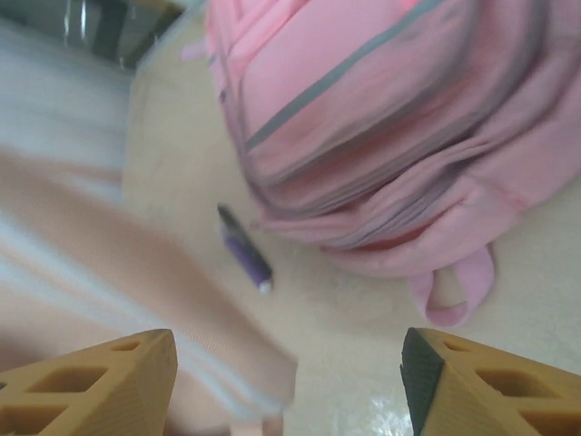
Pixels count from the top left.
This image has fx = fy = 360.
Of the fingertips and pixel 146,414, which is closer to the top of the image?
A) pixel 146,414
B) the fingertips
B)
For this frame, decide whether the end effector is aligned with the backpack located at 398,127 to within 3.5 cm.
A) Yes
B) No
B)
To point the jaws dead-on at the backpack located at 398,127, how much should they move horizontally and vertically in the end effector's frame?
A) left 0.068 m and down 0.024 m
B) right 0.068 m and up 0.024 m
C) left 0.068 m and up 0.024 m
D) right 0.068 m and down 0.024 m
B)
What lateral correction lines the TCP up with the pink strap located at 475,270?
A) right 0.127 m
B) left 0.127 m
A)
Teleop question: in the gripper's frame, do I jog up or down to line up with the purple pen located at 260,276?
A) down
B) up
A)
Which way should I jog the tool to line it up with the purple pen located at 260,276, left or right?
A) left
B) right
A)
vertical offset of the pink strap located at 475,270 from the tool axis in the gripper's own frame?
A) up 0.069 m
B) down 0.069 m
B)
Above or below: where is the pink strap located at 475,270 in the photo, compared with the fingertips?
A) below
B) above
B)
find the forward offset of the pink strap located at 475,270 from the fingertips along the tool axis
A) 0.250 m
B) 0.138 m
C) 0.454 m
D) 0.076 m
B)
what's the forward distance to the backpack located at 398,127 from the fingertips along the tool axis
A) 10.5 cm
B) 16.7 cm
B)
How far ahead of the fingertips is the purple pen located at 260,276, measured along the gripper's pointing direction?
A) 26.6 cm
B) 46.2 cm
A)
